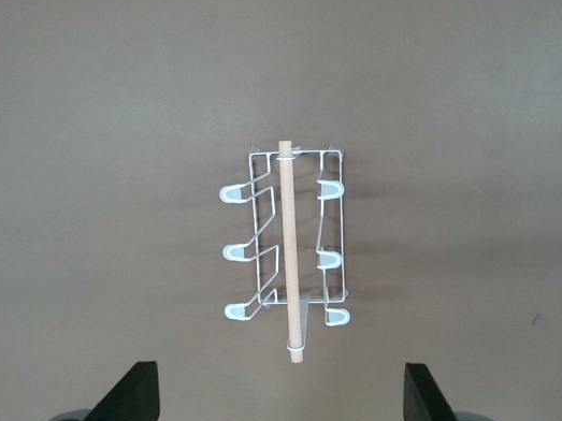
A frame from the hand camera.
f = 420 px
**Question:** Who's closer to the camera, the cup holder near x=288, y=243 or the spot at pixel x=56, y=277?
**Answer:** cup holder near x=288, y=243

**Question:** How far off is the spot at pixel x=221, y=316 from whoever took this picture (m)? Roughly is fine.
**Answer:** 0.66

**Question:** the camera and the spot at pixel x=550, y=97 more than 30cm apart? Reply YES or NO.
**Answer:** YES

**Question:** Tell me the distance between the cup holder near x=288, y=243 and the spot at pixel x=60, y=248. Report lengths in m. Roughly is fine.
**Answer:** 0.42

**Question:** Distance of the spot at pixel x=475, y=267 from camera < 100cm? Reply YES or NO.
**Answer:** YES

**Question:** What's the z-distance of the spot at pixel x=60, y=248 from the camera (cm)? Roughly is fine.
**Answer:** 67

